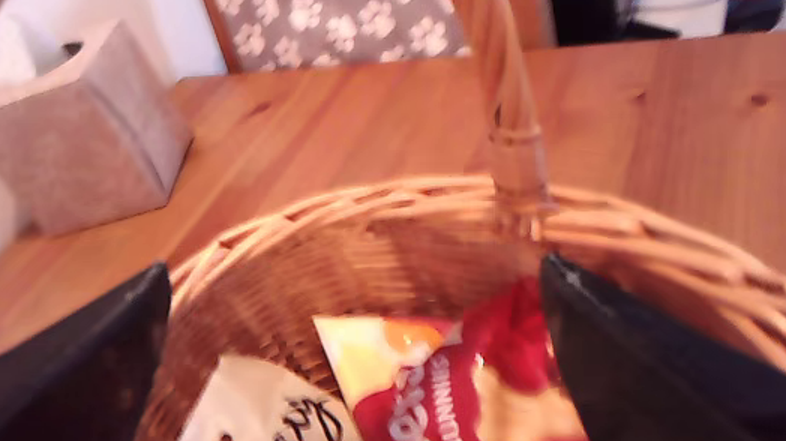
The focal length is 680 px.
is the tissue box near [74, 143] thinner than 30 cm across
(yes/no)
Yes
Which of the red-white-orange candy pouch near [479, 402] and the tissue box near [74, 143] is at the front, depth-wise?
The red-white-orange candy pouch, I think.
